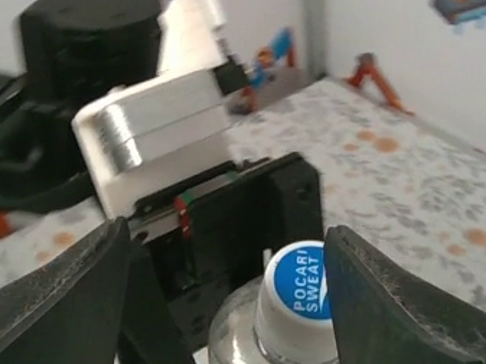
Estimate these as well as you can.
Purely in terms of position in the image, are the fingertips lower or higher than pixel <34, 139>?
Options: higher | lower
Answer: lower
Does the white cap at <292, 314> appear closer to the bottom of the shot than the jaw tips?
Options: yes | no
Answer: yes
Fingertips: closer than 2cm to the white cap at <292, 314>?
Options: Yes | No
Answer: No
